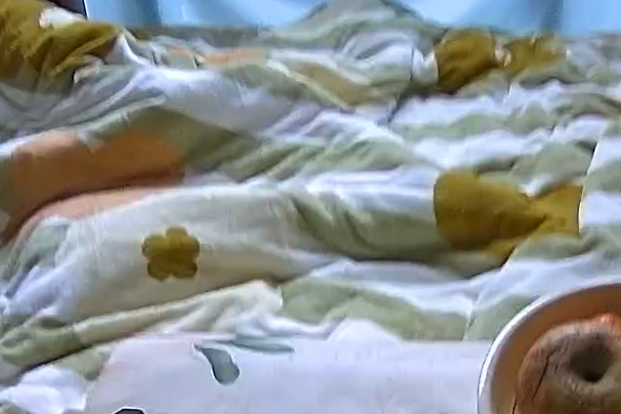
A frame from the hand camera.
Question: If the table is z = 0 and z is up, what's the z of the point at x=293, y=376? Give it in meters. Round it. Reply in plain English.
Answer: Relative to the table, the height of the point at x=293, y=376 is 0.00 metres.

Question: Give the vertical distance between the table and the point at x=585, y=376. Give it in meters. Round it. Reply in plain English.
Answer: Measured up from the table, the point at x=585, y=376 is at 0.06 metres.

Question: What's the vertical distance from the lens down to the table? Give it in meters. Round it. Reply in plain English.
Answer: The camera is 0.31 metres above the table.

